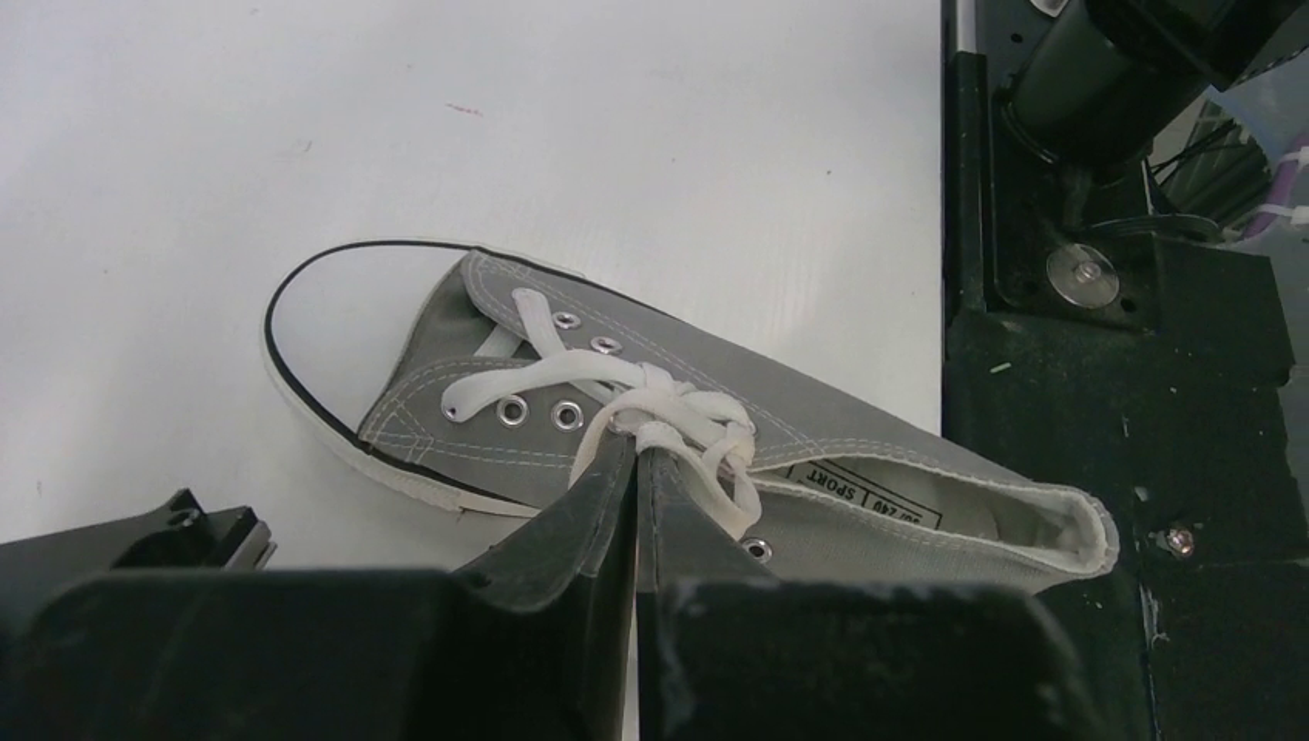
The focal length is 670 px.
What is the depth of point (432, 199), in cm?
27.1
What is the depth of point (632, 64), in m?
0.306
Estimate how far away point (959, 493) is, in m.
0.179
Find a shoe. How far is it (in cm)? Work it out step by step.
Location: (460, 362)
Edge pixels: (264, 329), (1116, 535)
Size in the image = √((1116 - 264)² + (535 - 329)²) = 877 px
Actual size ≈ 24.3 cm
Distance from the camera = focal length · actual size / size in the image = 670 · 24.3 / 877 = 18.6 cm
